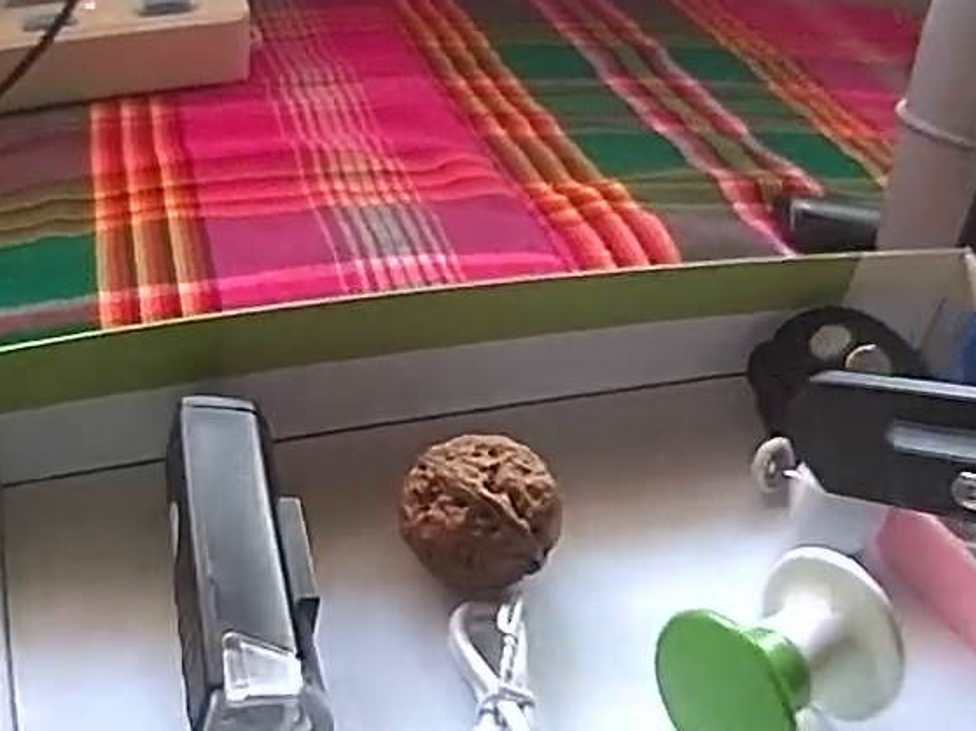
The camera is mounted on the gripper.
If pixels are streamed from the bottom row upward, does the brown wrinkled walnut arrive after the green round suction disc?
Options: no | yes
yes
If the picture were rotated 270 degrees clockwise, would the brown wrinkled walnut appear above or below the green round suction disc?
Options: below | above
below
Along the image's horizontal, which way should someone push the brown wrinkled walnut to move it toward the green round suction disc, left or right?
Options: right | left
right
